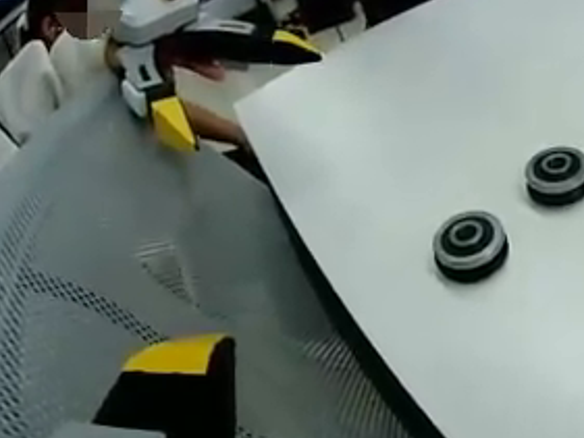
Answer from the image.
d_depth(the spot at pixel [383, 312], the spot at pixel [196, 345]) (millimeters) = 130
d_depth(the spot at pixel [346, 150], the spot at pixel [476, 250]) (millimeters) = 181
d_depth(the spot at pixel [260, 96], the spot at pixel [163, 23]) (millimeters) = 307
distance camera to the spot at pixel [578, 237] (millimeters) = 207
